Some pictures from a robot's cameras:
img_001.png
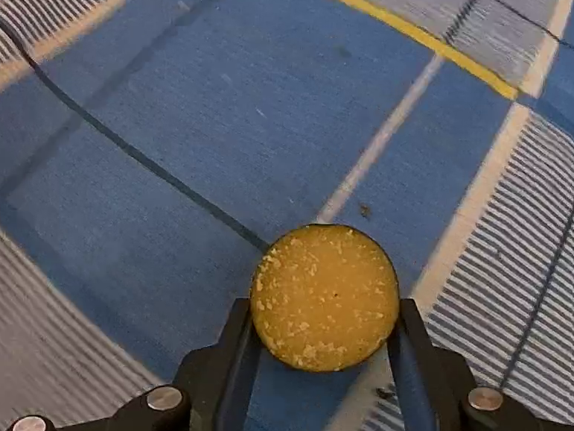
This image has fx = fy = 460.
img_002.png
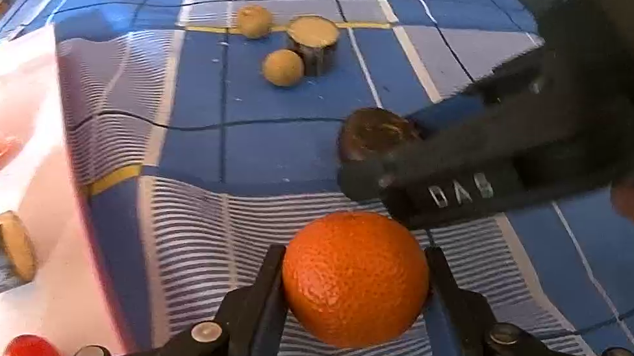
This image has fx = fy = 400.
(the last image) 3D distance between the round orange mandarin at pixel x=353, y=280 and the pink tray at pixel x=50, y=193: 0.169 meters
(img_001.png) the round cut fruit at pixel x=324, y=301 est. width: 0.036 meters
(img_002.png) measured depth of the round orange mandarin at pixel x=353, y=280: 0.094 meters
